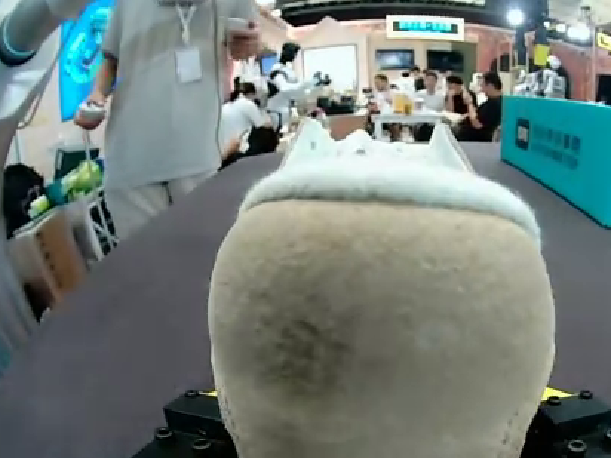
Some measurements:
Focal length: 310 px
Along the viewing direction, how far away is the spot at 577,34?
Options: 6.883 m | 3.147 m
3.147 m
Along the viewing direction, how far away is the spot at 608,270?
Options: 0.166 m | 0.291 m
0.166 m
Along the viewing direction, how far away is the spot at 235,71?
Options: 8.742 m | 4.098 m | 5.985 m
4.098 m
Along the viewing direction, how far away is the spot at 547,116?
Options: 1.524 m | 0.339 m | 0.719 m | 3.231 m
0.339 m
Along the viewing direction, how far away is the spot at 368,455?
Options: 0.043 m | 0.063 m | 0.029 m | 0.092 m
0.043 m
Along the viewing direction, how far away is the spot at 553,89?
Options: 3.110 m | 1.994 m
3.110 m
